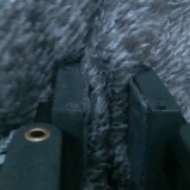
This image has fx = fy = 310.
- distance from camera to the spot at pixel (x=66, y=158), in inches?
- 3.0 in
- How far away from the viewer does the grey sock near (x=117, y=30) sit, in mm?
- 95 mm
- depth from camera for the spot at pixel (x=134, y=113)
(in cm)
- 9.0 cm
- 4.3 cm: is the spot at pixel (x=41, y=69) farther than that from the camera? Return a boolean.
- True
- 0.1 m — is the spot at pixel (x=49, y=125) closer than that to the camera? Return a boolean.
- True
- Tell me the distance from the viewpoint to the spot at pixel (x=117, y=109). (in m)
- 0.097 m
